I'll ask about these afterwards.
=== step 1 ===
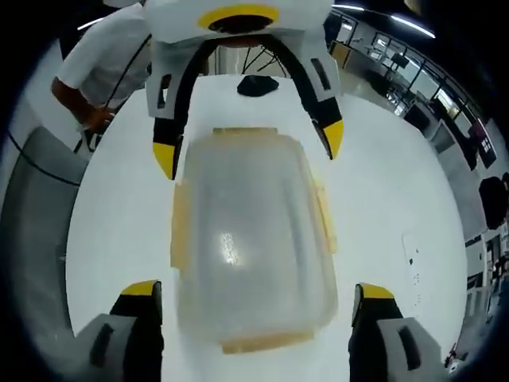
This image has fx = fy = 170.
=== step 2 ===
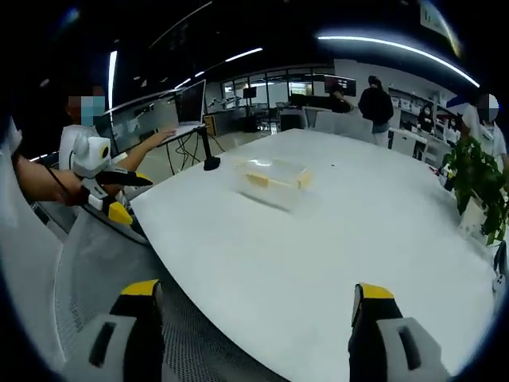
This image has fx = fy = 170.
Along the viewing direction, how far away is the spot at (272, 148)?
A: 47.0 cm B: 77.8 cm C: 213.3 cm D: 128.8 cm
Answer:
B
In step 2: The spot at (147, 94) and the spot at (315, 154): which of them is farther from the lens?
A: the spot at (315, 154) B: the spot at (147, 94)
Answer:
B
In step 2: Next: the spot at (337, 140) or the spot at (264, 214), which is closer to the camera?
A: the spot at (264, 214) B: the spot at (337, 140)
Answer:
A
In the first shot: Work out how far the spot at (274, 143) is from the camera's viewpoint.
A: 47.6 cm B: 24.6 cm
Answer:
B
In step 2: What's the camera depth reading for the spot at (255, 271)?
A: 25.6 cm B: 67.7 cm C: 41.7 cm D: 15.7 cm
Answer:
A
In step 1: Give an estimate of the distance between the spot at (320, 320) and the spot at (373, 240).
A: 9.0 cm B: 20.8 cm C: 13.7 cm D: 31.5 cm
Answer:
C
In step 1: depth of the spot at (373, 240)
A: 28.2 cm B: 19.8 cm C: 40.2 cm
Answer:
B
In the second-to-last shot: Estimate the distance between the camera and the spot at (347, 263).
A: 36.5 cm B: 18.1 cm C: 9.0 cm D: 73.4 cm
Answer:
B
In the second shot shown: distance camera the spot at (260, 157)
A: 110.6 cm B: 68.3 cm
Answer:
B
